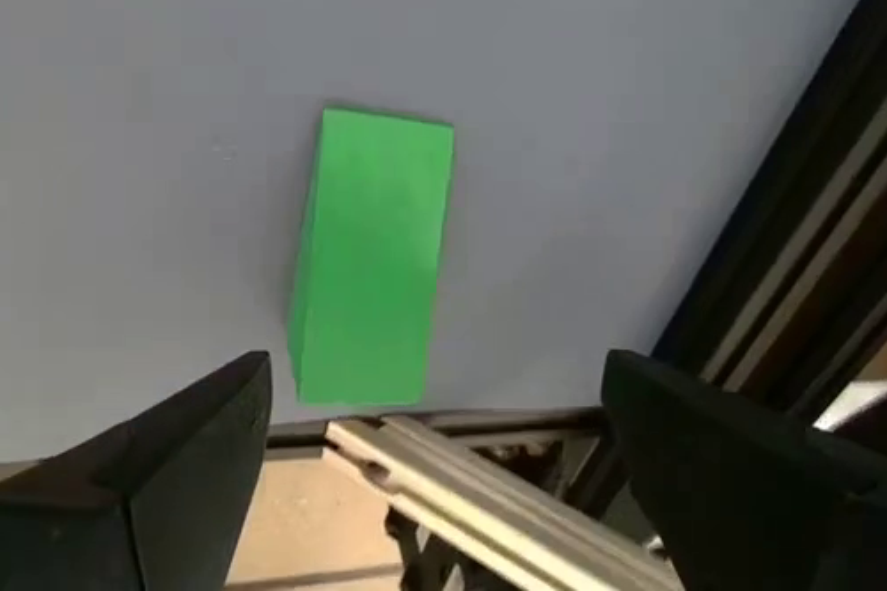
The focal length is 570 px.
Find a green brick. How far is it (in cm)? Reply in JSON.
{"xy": [373, 256], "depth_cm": 14.1}
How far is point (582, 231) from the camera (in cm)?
16.3
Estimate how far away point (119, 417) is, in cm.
17.2
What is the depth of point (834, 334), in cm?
19.5
